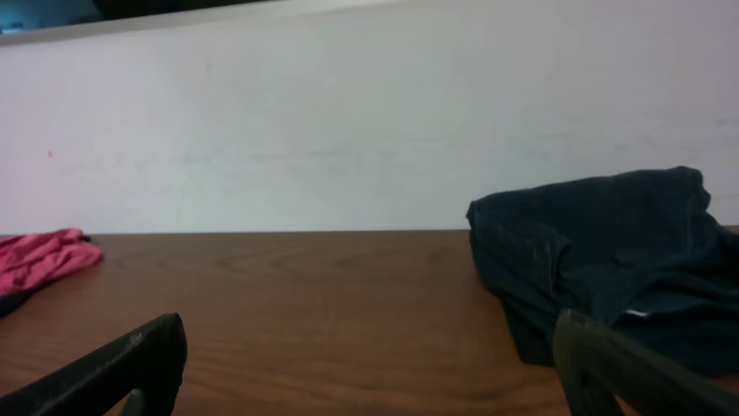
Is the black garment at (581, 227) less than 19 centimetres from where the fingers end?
No.
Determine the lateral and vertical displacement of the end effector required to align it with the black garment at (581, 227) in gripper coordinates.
Right: 25.2 centimetres, then down: 13.3 centimetres.
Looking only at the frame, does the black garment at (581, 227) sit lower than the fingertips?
No.
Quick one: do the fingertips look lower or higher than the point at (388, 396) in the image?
Higher.
